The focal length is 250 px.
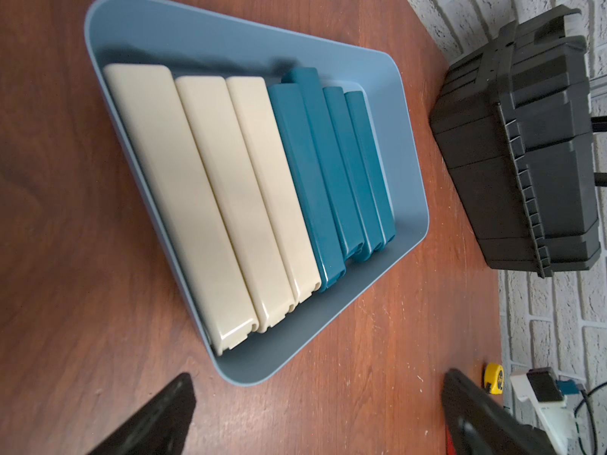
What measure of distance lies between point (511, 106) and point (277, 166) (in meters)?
0.352

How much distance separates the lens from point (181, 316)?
15.8 cm

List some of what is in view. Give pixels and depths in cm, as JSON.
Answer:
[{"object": "yellow tape measure", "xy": [492, 378], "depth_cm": 48.3}, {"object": "light blue storage box", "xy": [239, 51], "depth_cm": 17.6}, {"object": "black toolbox", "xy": [515, 158], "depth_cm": 35.9}]

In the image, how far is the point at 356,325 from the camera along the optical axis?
0.257 metres

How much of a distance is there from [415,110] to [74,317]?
16.92 inches

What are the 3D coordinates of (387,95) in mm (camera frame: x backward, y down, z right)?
(-281, -138, 95)

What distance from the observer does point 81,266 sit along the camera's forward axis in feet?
0.434

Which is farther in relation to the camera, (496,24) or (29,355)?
(496,24)

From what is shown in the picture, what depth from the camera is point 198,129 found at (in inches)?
5.45

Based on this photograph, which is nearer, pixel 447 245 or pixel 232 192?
pixel 232 192

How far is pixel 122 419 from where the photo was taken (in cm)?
13.6

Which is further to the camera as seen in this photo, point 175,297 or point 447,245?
point 447,245

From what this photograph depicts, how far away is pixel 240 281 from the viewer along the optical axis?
0.487 feet

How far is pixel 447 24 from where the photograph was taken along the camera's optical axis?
467 millimetres

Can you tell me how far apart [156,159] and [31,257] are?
67 millimetres

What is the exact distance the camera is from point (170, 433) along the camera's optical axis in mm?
81

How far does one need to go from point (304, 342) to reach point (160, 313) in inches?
3.38

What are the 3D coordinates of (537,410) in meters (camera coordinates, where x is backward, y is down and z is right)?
(-0.295, 0.216, 0.295)
